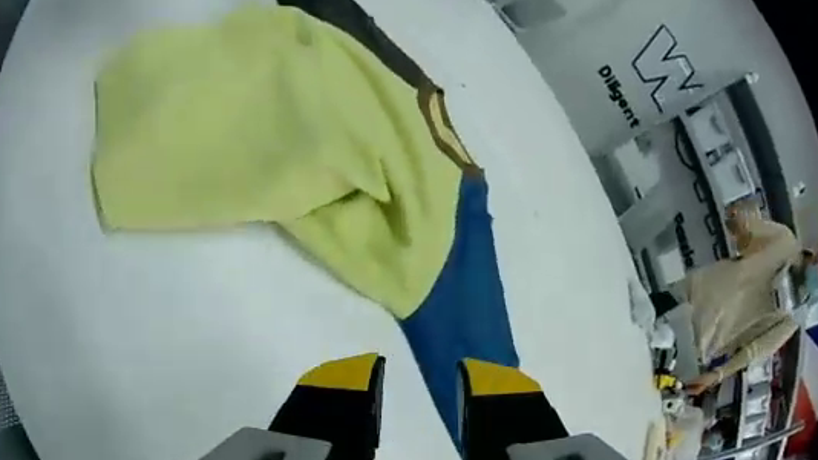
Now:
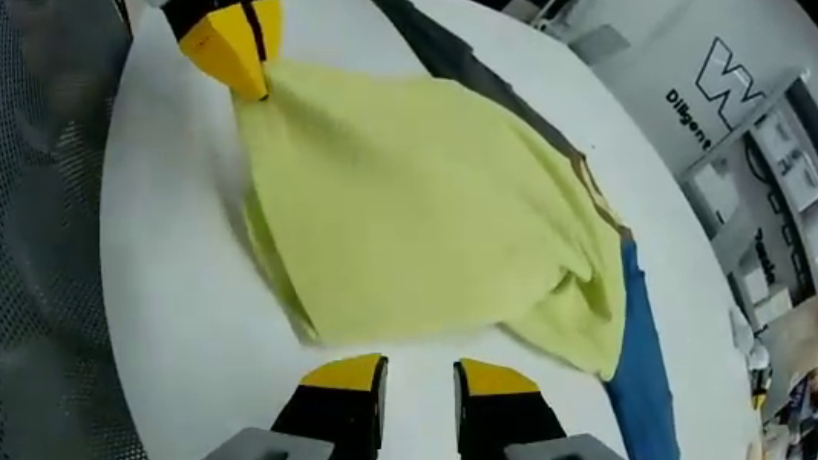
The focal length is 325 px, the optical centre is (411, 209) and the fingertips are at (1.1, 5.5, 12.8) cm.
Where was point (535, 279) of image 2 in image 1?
[316, 186]
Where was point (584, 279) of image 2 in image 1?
[379, 197]
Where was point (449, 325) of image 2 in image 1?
[221, 220]
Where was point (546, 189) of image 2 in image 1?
[362, 105]
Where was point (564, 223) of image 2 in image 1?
[367, 138]
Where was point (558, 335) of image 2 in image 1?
[342, 252]
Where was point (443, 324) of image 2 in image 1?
[215, 218]
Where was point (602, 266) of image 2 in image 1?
[419, 193]
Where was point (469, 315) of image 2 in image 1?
[241, 212]
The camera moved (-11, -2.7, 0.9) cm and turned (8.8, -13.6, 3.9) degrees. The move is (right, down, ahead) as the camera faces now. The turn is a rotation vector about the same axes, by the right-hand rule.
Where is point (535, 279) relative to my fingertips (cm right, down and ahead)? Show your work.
Match in image 1: (316, 186)
Lens distortion: too large to triangulate
Estimated depth ≈ 20.3 cm
Right of the camera ≈ 8.3 cm
Down from the camera ≈ 4.7 cm
Offset = (right, down, depth) - fingertips = (8.3, 4.7, 20.3) - (1.1, 5.5, 12.8) = (7.2, -0.8, 7.5) cm
Between the fingers? no
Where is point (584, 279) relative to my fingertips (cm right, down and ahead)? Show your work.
Match in image 1: (379, 197)
Lens distortion: too large to triangulate
Estimated depth ≈ 23.1 cm
Right of the camera ≈ 13.9 cm
Down from the camera ≈ 5.7 cm
Offset = (right, down, depth) - fingertips = (13.9, 5.7, 23.1) - (1.1, 5.5, 12.8) = (12.8, 0.2, 10.3) cm
Between the fingers? no
